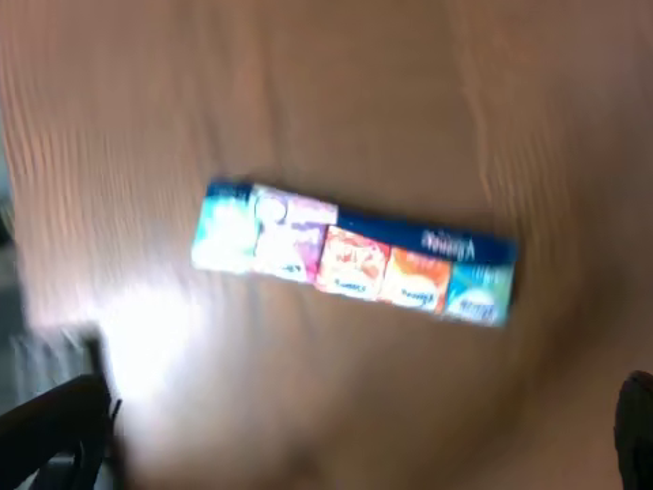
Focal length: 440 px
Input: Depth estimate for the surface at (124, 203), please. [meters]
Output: ~0.422 m
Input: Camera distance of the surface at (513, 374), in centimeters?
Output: ~42.2 cm
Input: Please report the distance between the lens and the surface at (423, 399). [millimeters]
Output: ~419 mm
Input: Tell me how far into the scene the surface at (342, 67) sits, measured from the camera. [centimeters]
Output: ~43.0 cm
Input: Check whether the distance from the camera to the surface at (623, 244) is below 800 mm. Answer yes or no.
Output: yes
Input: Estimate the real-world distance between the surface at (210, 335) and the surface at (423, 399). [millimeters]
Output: ~212 mm
